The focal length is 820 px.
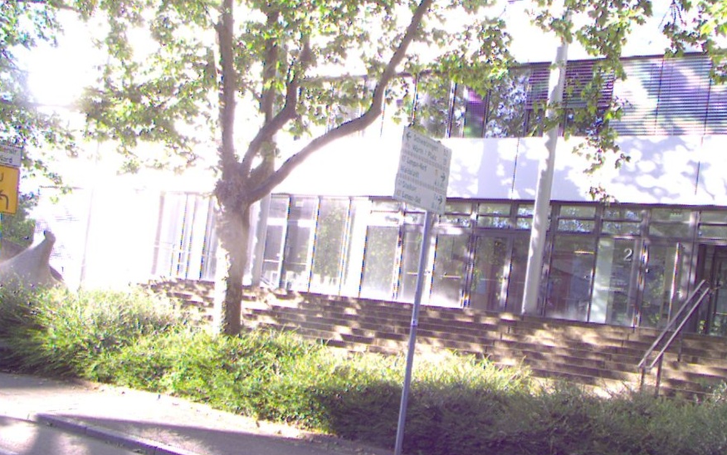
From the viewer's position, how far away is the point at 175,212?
32.2 m

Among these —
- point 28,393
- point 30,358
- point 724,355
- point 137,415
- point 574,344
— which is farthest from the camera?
point 574,344

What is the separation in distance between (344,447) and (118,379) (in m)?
4.20

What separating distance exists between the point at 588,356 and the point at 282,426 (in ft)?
25.2

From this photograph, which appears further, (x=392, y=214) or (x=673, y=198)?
(x=392, y=214)

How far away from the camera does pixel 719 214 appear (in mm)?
24475

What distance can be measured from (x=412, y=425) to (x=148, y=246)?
77.4 feet

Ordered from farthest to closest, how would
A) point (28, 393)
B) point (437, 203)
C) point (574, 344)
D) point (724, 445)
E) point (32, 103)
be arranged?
1. point (32, 103)
2. point (574, 344)
3. point (28, 393)
4. point (437, 203)
5. point (724, 445)

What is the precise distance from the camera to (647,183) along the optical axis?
69.0 feet

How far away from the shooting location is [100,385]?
12.2m

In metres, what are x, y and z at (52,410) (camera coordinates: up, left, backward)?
(-2.18, 3.83, -10.11)

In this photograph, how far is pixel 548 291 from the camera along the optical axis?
2232 centimetres

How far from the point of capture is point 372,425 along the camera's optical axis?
31.4ft

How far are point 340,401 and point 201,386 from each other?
221cm

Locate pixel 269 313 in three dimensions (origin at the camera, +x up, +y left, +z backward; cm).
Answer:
(-208, 234, -2042)

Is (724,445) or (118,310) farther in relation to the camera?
(118,310)

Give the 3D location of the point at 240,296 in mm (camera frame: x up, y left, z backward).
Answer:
(-982, 1789, -11996)

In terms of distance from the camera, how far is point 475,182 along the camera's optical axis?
78.1ft

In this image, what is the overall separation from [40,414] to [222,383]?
2.26 metres

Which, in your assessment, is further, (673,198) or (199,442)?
(673,198)

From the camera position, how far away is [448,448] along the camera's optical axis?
29.4ft

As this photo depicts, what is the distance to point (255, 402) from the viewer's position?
10.5 m

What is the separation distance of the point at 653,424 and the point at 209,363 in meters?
5.87
